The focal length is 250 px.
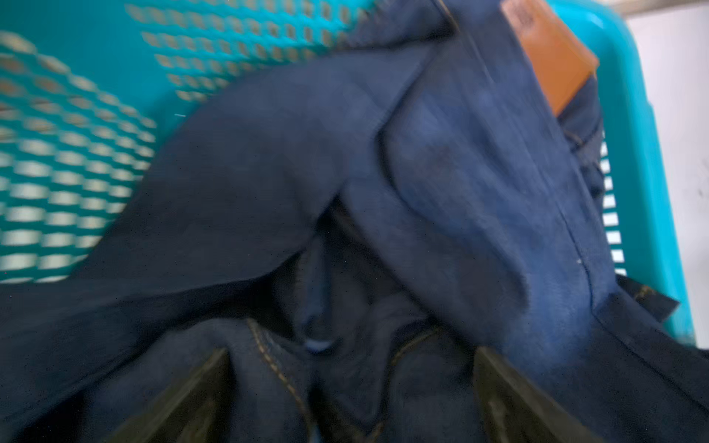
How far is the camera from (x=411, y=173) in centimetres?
12.4

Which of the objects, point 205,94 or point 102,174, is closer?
point 102,174

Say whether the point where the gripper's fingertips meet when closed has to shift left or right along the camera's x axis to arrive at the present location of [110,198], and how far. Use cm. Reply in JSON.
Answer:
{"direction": "left", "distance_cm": 15.9}

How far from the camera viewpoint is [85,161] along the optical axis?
14.9cm

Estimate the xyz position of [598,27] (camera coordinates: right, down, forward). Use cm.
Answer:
(18.7, -13.8, 18.9)

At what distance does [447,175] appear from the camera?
11.9 centimetres

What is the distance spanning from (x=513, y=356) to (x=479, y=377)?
33mm

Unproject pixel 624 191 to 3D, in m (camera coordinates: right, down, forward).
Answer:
(0.188, -0.019, 0.172)

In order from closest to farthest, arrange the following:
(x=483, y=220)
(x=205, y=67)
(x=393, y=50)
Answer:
(x=483, y=220), (x=393, y=50), (x=205, y=67)

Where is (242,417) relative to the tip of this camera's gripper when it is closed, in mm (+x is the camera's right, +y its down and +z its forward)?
(-37, 12, -10)

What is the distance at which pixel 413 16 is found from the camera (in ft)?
0.447

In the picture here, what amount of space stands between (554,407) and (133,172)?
0.250m

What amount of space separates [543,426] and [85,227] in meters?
0.231

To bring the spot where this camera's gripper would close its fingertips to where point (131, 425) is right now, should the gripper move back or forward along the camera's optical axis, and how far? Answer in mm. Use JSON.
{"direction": "back", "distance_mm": 34}

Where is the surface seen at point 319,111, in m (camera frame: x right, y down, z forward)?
(-0.018, -0.055, 0.133)

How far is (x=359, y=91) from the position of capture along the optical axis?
0.424 ft

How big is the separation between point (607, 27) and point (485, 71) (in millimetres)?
157

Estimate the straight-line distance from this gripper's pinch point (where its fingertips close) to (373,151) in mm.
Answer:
92

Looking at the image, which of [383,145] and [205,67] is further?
[205,67]

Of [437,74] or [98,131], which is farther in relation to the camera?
[98,131]

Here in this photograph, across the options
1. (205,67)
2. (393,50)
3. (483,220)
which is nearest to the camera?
(483,220)

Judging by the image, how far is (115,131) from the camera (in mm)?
164

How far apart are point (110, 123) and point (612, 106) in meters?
0.352

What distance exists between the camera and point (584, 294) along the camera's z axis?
0.411 ft

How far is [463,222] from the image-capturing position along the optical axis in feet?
0.392

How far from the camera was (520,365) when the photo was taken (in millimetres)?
112

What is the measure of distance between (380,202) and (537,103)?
91 millimetres
